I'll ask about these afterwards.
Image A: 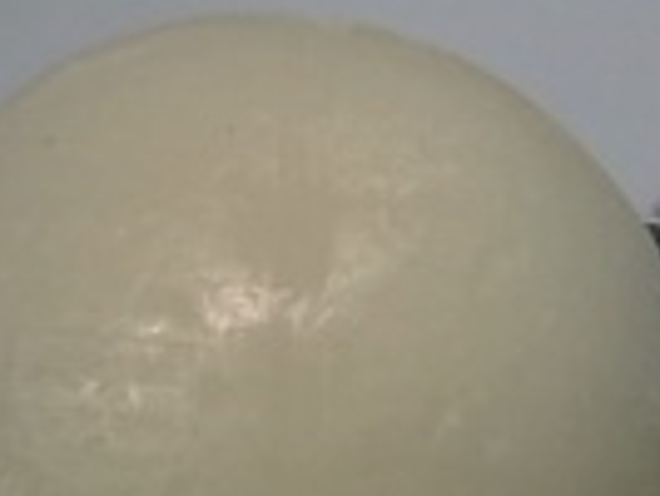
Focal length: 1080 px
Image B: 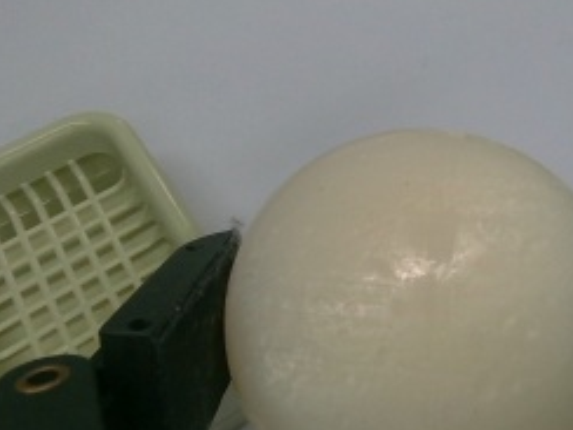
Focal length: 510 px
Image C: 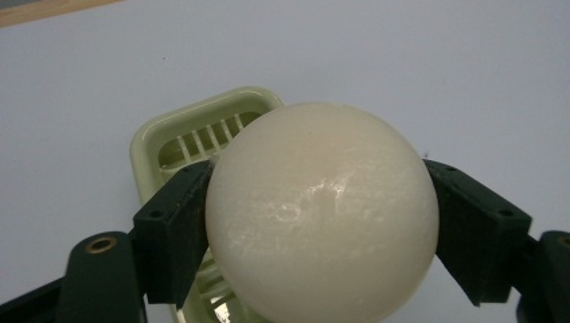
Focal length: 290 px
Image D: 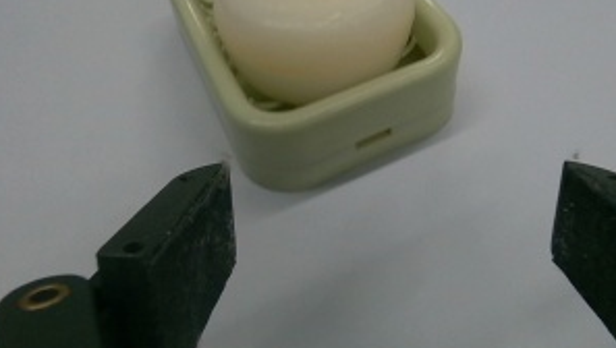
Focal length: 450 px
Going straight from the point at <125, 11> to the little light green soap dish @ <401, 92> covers 15.4 centimeters.
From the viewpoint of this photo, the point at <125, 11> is 22.4 centimeters away.
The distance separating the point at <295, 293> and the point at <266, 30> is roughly 8.1 centimeters.
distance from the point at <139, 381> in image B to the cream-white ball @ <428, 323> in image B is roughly 3.9 centimeters
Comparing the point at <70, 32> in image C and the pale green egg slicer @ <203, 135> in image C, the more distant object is the point at <70, 32> in image C.
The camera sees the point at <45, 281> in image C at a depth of 14.8 centimeters.
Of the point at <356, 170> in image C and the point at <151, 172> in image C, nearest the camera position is the point at <356, 170> in image C.
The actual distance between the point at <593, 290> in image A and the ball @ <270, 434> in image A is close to 2.6 centimeters.
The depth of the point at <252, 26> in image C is 24.7 centimeters.
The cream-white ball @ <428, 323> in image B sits 6.7 centimeters from the camera.
